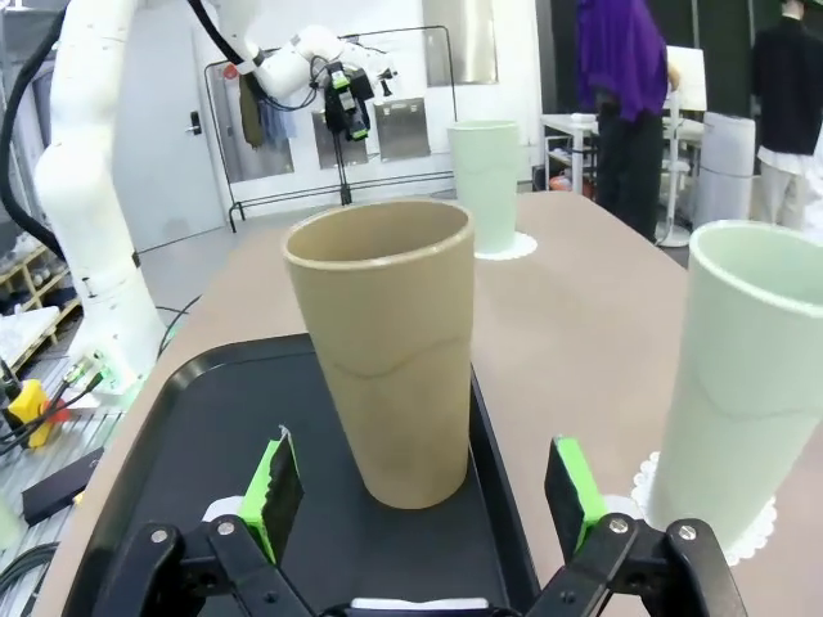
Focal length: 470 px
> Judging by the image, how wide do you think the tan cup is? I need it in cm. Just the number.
6.9
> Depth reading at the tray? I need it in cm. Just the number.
33.4
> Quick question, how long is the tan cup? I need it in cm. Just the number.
16.4
